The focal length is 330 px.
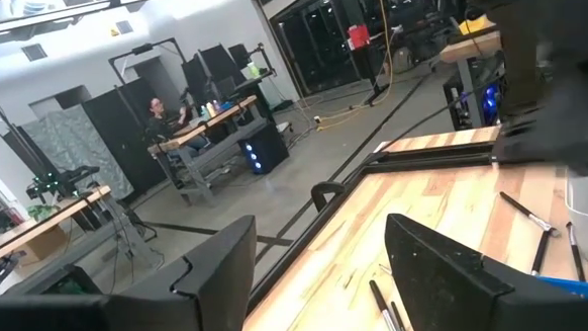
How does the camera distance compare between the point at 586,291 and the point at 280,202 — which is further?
the point at 280,202

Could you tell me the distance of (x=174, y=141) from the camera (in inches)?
139.23

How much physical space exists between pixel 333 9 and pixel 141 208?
416.1 cm

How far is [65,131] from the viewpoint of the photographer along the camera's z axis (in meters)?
4.178

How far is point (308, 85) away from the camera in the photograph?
575.5cm

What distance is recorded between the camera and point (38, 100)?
4.354 meters

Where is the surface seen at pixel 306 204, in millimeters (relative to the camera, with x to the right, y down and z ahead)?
(109, 342, 2838)

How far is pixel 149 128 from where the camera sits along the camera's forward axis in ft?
12.041

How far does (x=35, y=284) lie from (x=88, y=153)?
246.6 cm

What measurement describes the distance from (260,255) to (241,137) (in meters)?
1.884

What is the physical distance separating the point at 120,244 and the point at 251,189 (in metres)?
1.460

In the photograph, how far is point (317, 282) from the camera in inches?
22.44

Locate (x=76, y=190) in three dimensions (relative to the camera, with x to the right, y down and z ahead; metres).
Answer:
(-1.854, 0.215, 2.768)

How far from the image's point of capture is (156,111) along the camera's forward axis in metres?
3.904

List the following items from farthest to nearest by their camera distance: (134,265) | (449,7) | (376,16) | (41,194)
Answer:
(376,16), (449,7), (134,265), (41,194)

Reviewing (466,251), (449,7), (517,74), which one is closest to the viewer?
(466,251)

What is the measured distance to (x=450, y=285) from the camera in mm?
70

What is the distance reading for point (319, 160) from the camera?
366.6cm

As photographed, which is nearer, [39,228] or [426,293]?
[426,293]

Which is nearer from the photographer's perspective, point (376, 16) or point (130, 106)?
point (130, 106)

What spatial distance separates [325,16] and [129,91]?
10.281 feet

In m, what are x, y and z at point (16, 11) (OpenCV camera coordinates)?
(-2.981, -1.650, 3.534)

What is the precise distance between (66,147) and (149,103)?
115.3cm
